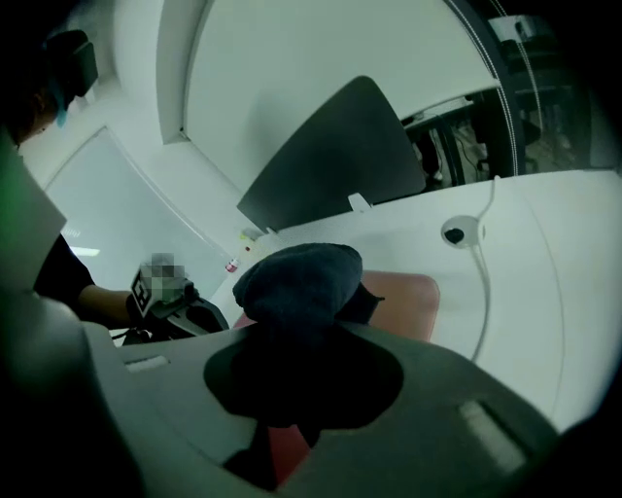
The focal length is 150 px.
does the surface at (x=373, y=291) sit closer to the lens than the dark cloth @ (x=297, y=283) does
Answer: no
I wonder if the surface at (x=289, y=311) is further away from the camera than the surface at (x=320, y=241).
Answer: no
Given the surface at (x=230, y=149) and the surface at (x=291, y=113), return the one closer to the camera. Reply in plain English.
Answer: Pretty sure it's the surface at (x=291, y=113).
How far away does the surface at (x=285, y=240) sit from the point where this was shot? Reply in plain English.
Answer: Roughly 604 mm.
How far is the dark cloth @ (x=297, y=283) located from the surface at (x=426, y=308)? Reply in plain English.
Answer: Somewhere around 165 mm.
